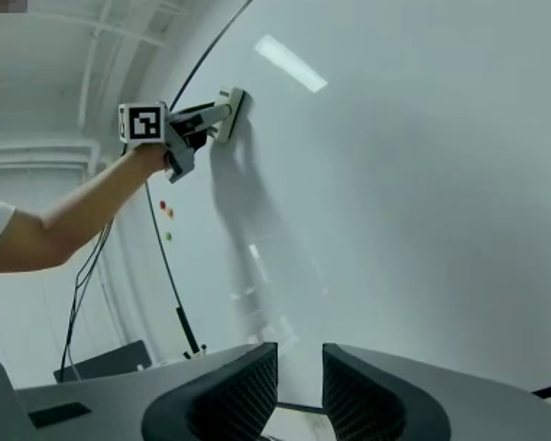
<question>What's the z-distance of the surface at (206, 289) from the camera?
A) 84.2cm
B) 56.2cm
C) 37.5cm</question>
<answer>B</answer>
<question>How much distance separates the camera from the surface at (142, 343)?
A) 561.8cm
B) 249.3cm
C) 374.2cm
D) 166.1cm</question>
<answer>D</answer>
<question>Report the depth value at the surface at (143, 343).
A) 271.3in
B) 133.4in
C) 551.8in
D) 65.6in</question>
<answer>D</answer>
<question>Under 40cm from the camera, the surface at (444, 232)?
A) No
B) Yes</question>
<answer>B</answer>
